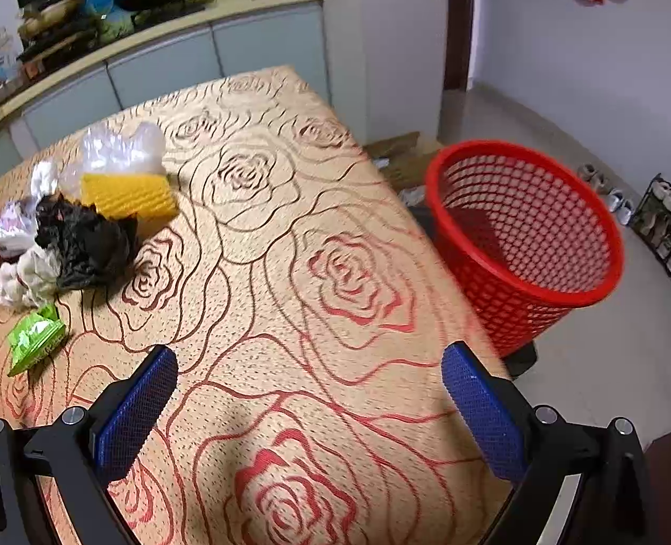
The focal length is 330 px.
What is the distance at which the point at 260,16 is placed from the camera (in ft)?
2.581

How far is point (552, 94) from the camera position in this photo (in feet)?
4.696

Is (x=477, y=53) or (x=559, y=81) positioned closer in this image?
(x=559, y=81)

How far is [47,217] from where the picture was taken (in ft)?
0.527

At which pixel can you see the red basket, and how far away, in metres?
[524, 228], 0.352 metres

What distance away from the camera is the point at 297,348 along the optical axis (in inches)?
6.75

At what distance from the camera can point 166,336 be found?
0.578ft

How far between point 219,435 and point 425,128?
1193 millimetres

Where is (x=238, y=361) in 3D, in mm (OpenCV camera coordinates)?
(-52, 49, 167)

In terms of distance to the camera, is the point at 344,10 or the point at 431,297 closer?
the point at 431,297

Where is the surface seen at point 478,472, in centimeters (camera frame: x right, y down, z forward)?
(7.1, 9.7, 12.5)

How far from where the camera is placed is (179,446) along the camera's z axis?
13.6cm

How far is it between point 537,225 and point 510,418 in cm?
34.4

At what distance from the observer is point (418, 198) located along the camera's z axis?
1.107 metres

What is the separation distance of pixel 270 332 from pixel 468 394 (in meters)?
0.116

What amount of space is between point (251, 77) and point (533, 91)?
6.459 feet

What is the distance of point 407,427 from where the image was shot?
143 millimetres

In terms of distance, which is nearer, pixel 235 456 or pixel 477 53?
pixel 235 456
